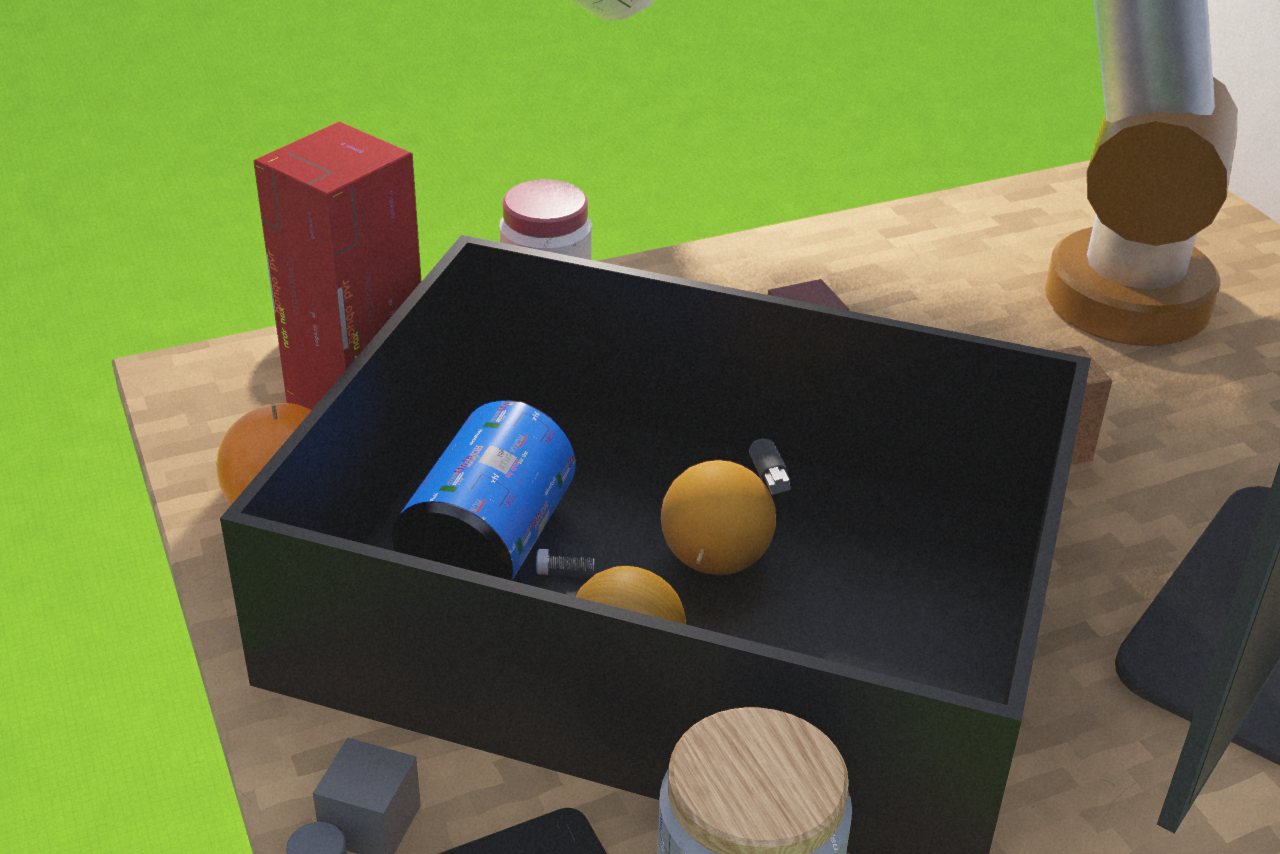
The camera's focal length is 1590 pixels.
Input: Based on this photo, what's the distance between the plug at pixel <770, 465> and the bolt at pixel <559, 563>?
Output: Looks like 0.137 m.
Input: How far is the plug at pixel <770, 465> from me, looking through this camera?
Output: Approximately 0.927 m.
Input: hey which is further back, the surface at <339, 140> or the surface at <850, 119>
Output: The surface at <850, 119>.
